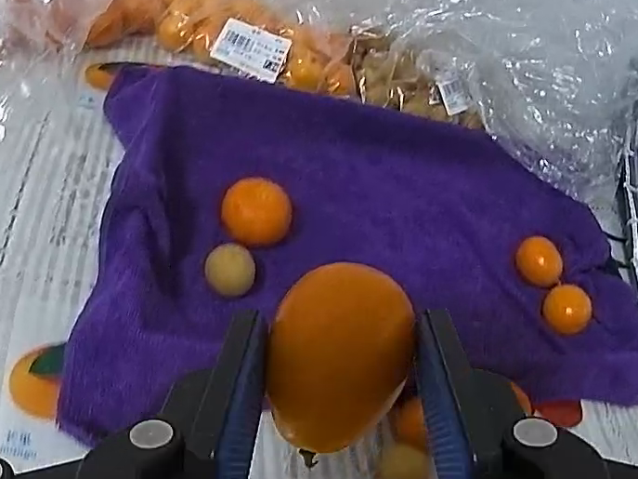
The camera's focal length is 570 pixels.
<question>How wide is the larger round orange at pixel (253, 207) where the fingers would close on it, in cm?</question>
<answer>Approximately 4.0cm.</answer>
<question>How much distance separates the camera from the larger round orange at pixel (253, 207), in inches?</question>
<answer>I'd estimate 12.4in.</answer>
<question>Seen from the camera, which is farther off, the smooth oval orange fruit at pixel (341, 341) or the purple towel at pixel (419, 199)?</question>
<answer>The purple towel lies farther out.</answer>
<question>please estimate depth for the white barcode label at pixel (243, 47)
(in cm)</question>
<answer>I'd say 44.2cm.</answer>
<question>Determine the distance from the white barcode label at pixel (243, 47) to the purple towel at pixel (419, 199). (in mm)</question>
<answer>182mm</answer>
